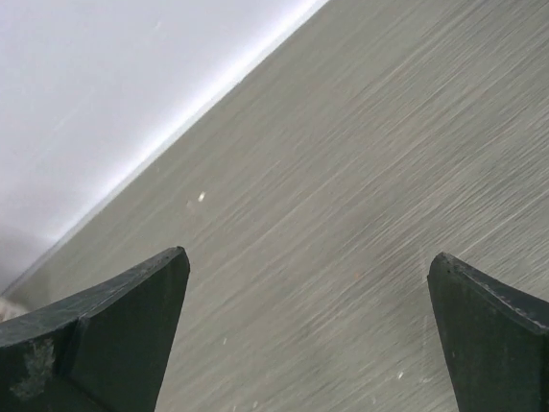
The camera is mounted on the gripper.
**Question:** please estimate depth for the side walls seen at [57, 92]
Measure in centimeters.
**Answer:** 47.7 cm

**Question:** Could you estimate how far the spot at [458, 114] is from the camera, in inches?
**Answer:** 12.9 in

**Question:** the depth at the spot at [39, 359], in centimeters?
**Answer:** 7.4 cm

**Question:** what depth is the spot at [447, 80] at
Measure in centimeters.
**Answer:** 34.6 cm

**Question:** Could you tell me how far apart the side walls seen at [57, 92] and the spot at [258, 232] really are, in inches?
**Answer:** 10.9 in

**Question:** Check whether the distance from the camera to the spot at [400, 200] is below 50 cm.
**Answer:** yes

